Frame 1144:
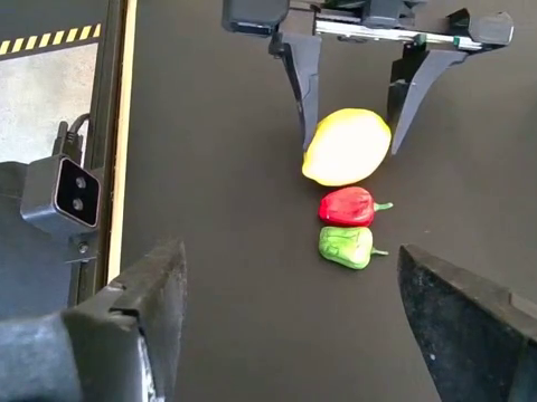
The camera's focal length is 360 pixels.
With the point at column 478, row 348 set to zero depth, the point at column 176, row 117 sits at 26.9 cm.
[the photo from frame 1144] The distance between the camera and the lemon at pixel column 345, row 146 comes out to 25.0 cm.
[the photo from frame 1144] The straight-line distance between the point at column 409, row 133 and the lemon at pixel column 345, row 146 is 7.6 cm.
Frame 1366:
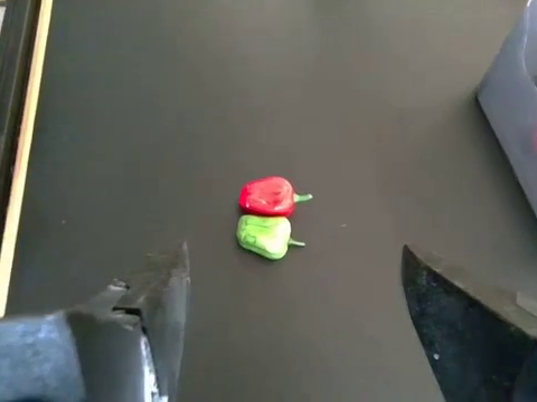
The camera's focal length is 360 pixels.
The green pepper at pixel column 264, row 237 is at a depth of 24.3 cm.
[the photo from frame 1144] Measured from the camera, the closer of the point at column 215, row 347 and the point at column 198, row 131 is the point at column 215, row 347.
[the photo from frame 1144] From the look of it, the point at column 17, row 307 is 28.1 cm from the camera.
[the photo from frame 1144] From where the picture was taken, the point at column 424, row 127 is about 29.1 cm away.
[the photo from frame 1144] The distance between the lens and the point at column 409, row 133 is 29.2 cm.
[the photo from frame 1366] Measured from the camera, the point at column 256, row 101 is 31.3 cm away.
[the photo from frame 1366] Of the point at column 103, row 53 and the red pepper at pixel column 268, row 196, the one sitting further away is the point at column 103, row 53.
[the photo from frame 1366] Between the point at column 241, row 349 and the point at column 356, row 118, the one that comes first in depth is the point at column 241, row 349.
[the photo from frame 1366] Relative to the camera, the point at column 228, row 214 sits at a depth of 26.9 cm.
